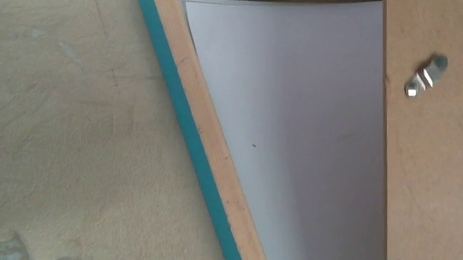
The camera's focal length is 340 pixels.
the small metal clip size along longest axis: 24 mm
farthest of the white sheet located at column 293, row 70 and the small metal clip: The white sheet
